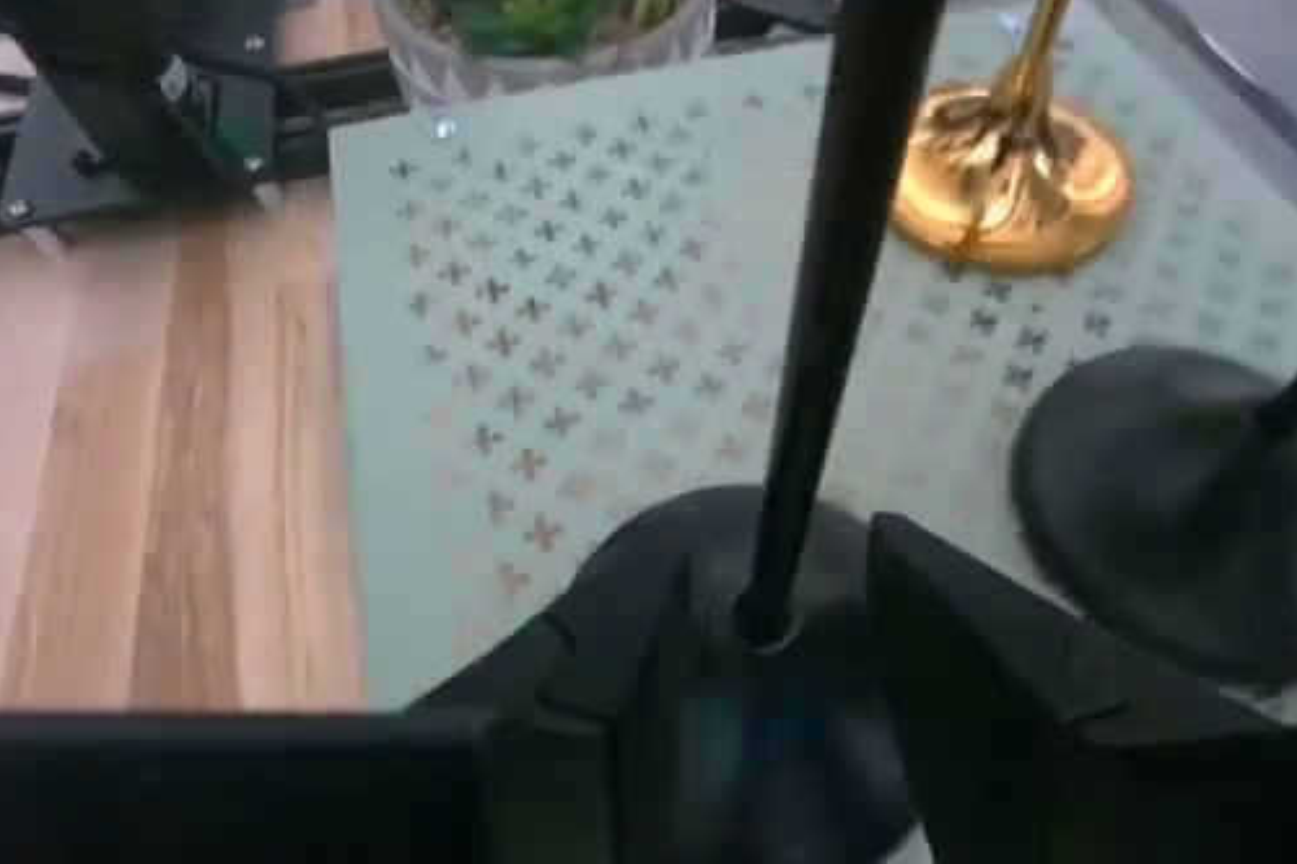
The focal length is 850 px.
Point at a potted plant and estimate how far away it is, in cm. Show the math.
Position in the image: (520, 9)
Opposite edges: (380, 18), (712, 18)
Size in pixels = 712 - 380 = 332 px
Actual size ≈ 12.0 cm
Distance = focal length × actual size / size in pixels = 850 × 12.0 / 332 = 30.7 cm
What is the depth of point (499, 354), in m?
0.183
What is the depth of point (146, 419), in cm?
35.4
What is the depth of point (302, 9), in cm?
51.5
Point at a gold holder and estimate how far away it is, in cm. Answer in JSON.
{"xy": [1015, 185], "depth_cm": 19.5}
